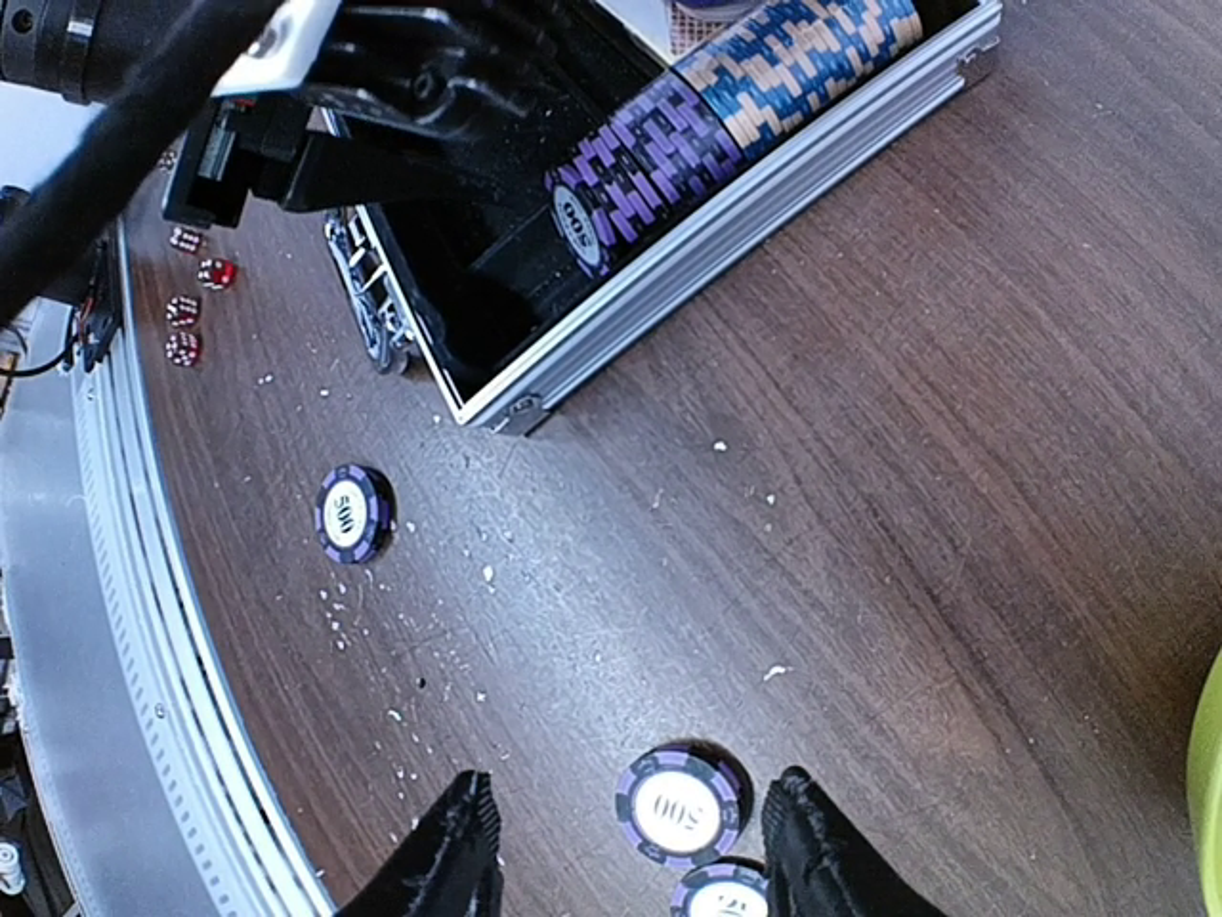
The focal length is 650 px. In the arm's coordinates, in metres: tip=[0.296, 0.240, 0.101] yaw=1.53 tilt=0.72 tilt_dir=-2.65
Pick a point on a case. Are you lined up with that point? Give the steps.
Case: at (482, 285)
Spot straight below the gripper: (761, 699)
Offset right in the picture: about -0.085 m
Offset up in the picture: about 0.135 m
Picture right, in the arm's axes = (cos(yaw), sin(yaw)) = (cos(1.53), sin(1.53)) = (0.041, 0.999)
Picture up, in the arm's axes = (-sin(yaw), cos(yaw)) = (-0.999, 0.041)
Move = offset right * picture right + offset up * picture up = -0.085 * (0.041, 0.999) + 0.135 * (-0.999, 0.041) = (-0.138, -0.079) m
New position = tip + move = (0.296, 0.240) + (-0.138, -0.079) = (0.158, 0.161) m
Distance to move = sqrt((-0.138)^2 + (-0.079)^2) = 0.159 m
Lined up (within 0.02 m)? 0.159 >= 0.02, so no
